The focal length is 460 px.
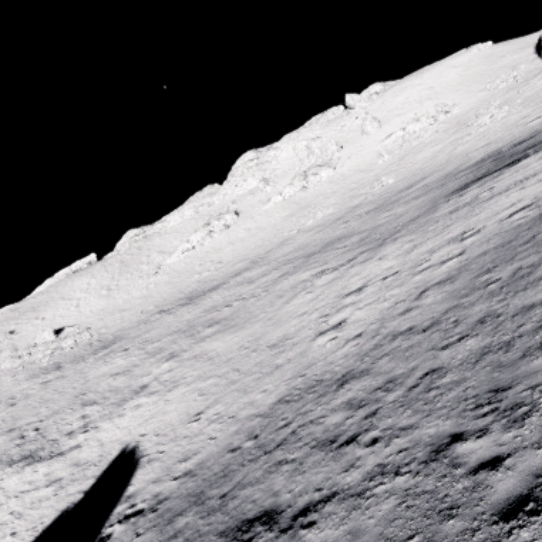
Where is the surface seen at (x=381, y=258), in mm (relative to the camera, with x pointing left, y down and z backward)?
(-5935, -651, -23922)

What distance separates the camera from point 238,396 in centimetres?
1973

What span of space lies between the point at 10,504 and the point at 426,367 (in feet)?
76.4

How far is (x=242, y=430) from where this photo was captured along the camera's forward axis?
16.2 metres

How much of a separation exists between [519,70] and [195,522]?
63.3 m

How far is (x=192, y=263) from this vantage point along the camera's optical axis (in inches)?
2439

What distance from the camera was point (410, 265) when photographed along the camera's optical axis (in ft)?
65.1

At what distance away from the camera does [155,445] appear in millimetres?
20767

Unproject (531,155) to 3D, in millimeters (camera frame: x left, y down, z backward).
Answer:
(-14588, -6410, -25055)

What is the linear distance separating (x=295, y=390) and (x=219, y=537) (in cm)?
644

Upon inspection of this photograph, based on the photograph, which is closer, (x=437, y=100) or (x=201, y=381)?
(x=201, y=381)

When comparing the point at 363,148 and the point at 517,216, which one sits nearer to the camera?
the point at 517,216

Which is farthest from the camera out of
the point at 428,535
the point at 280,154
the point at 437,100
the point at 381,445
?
the point at 280,154

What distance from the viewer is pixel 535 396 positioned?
690cm

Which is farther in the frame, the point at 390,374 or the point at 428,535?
the point at 390,374

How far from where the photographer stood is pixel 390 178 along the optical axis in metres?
51.5

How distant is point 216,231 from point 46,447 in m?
41.7

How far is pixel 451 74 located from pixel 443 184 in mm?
41849

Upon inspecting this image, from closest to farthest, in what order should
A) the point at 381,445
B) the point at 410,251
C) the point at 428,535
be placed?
the point at 428,535 → the point at 381,445 → the point at 410,251

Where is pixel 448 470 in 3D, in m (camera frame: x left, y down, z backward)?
(-2.78, 3.11, -6.79)

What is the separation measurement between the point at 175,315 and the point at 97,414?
16.0 meters

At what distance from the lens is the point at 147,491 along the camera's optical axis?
664 inches

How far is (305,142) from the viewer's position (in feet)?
253
